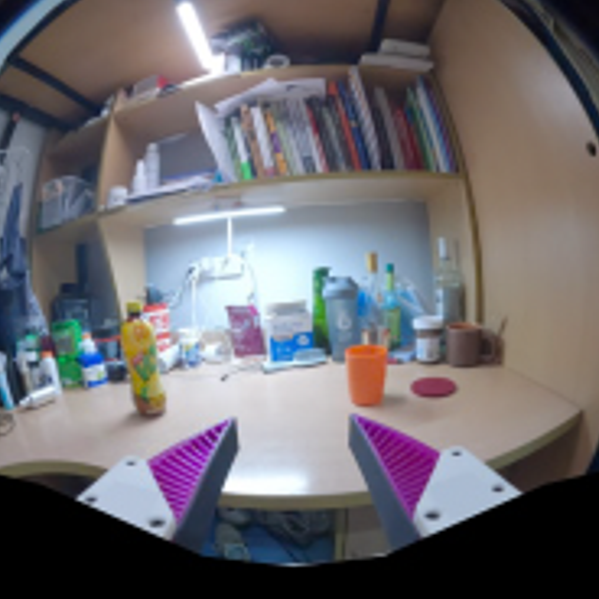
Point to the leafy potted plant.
This image doesn't seem to have a leafy potted plant in it.

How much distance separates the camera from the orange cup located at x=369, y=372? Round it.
~45 centimetres.

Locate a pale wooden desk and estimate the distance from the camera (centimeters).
x=271, y=428, 41 centimetres

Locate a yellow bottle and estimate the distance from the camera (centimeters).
x=144, y=362, 42 centimetres

